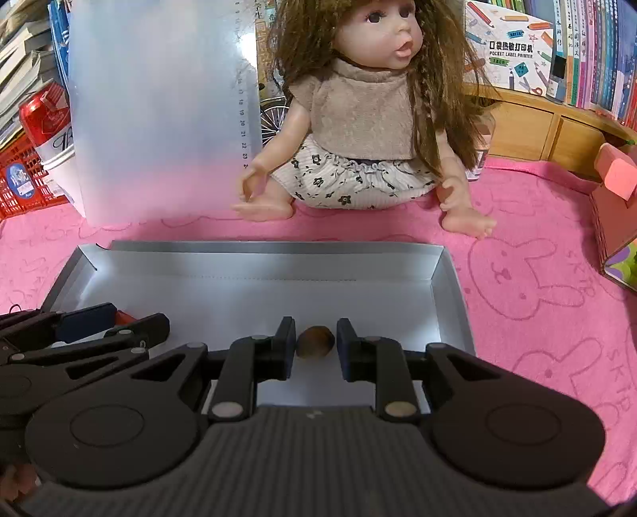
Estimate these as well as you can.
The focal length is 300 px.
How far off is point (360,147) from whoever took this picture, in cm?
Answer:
23.7
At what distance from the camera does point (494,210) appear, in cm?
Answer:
24.3
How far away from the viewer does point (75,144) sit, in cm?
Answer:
23.7
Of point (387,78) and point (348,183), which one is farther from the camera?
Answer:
point (348,183)
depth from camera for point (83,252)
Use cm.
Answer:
21.2
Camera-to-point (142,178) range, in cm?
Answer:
26.6
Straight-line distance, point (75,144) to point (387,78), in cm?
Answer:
32.9
